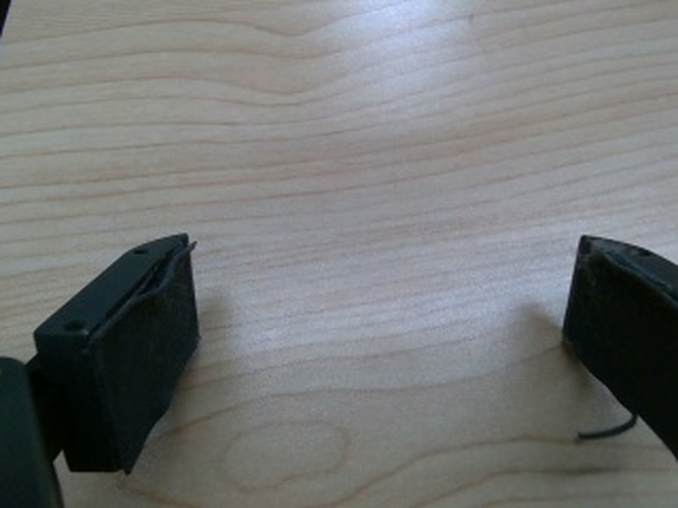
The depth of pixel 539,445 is 0.11 metres.
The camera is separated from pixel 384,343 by 0.12 metres.
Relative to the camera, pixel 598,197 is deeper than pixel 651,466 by 0.04 metres.
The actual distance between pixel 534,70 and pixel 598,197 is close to 0.05 metres.
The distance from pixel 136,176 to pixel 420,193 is 0.09 metres.
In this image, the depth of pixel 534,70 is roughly 0.15 metres.
